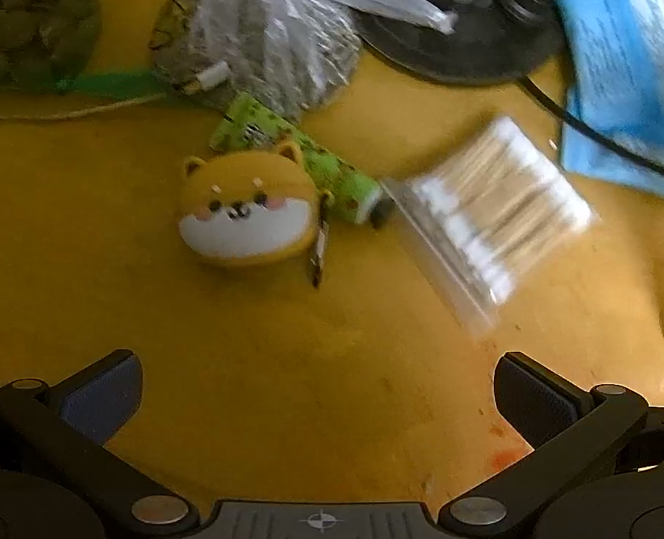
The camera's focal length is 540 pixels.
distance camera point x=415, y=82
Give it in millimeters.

Roughly 308mm

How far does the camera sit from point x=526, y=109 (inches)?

Roughly 11.8in

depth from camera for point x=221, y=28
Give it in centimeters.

Roughly 28.3cm

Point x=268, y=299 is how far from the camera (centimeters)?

Roughly 27.1cm

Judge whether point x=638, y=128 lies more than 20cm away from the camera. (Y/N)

Y

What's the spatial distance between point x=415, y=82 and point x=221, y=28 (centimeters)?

Roughly 11.8cm

